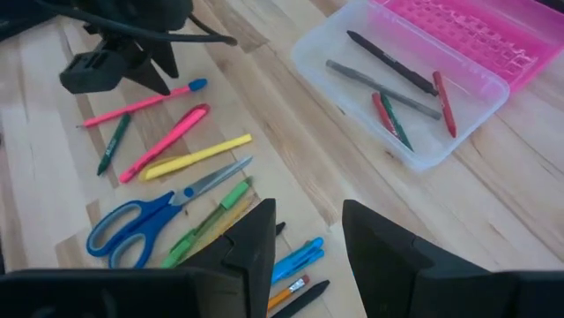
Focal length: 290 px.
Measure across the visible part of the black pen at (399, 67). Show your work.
True span ≈ 14.3 cm
Opposite edges: (347, 33), (437, 93)
Span in the image = sqrt((437 - 347)^2 + (93 - 33)^2) = 108 px
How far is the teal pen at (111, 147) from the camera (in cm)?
37.1
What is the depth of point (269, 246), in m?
0.084
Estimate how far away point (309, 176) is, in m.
0.317
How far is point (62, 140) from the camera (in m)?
0.377
